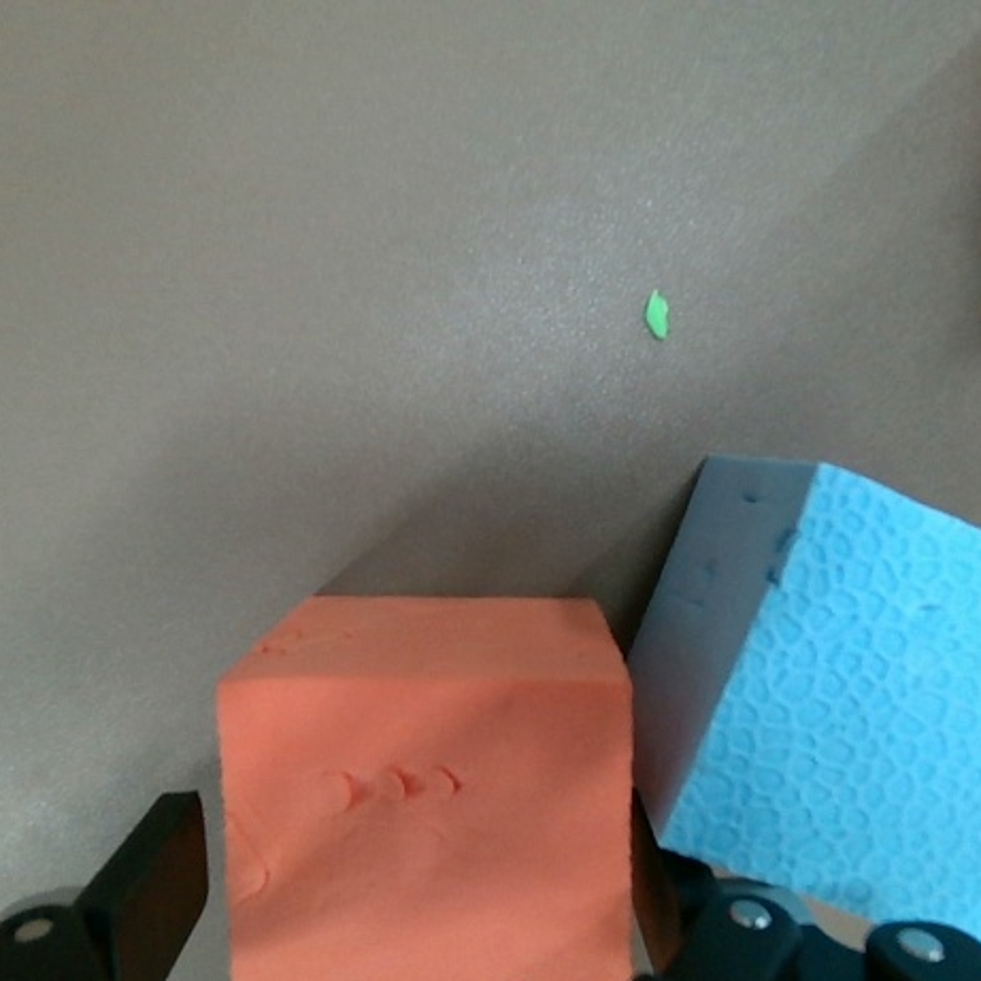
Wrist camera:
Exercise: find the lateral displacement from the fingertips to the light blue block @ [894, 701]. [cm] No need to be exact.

right: 7

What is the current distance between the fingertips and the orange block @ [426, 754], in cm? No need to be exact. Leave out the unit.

5

